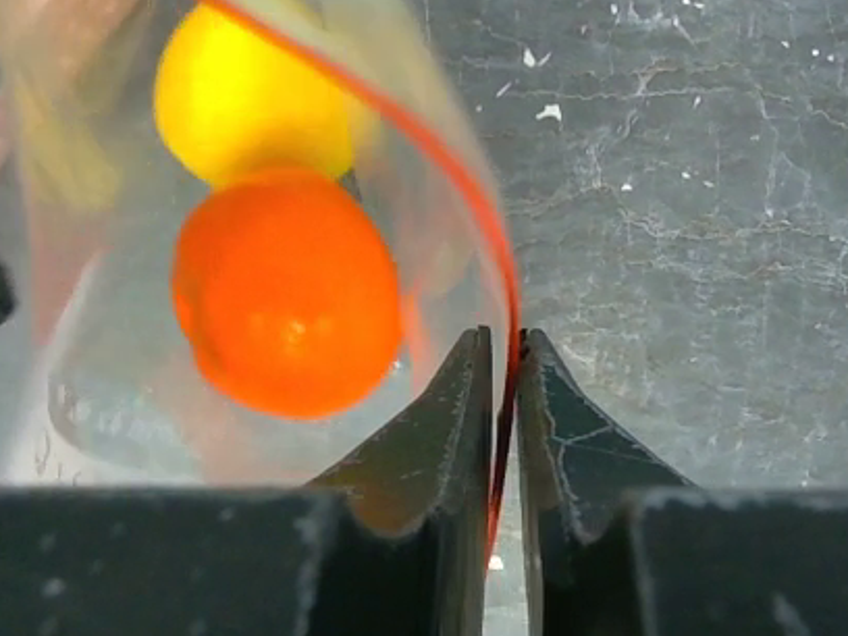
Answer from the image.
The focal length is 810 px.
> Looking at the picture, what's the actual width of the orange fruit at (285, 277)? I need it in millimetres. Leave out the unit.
62
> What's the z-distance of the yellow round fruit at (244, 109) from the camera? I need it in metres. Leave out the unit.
0.261
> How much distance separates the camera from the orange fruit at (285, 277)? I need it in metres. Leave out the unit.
0.229
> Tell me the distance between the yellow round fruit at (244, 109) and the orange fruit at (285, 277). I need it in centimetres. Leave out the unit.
6.6
